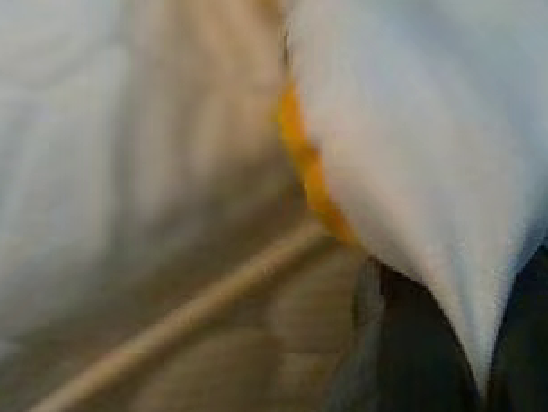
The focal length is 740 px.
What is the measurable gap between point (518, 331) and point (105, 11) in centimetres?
24.4

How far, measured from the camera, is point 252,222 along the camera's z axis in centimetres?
26.8

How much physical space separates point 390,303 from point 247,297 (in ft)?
0.67

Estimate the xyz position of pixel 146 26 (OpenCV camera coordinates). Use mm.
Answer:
(-44, -64, 272)

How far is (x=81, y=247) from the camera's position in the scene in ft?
0.86

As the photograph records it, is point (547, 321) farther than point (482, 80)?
No

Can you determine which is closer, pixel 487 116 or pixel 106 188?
pixel 487 116

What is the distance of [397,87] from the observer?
0.09m

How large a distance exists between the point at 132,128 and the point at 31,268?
0.06 metres

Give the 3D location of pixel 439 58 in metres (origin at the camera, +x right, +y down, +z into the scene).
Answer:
(0.021, -0.019, 0.091)

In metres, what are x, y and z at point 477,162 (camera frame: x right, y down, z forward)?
(0.022, -0.005, 0.077)

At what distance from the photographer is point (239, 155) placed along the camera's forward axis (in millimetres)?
264

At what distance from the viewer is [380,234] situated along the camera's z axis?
0.08 metres

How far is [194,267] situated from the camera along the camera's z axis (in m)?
0.27

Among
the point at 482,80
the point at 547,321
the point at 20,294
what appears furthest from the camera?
the point at 20,294

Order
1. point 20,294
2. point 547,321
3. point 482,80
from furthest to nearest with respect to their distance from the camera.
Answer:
point 20,294
point 482,80
point 547,321

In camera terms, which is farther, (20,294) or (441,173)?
(20,294)

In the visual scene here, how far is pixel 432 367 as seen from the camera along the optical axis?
64mm

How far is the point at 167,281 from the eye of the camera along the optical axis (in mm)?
267

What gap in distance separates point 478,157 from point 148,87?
202 mm

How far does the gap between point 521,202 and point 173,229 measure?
197 millimetres

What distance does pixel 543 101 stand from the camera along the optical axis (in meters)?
0.09

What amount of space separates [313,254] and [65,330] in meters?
0.09
